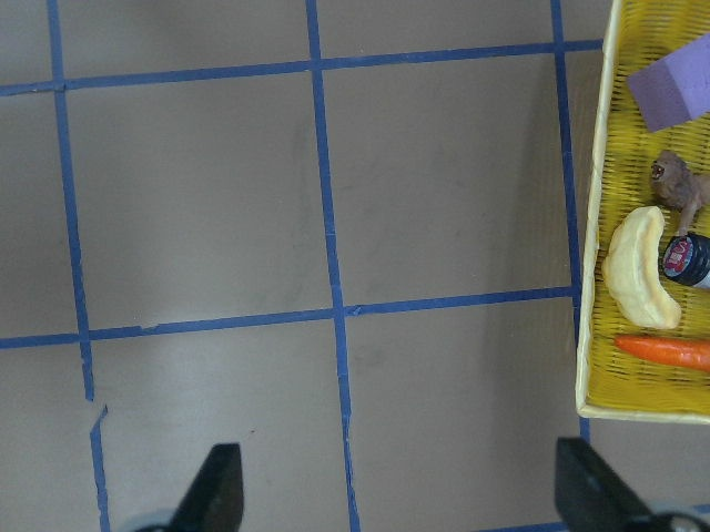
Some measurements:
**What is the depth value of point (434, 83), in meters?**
0.495 meters

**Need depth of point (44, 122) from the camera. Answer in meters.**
0.484 meters

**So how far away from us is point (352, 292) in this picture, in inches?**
19.7 inches

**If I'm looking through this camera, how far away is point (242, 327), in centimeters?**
49.9 centimeters

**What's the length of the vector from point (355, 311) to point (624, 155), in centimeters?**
30.0 centimeters

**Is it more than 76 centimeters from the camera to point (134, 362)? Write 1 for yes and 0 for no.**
0

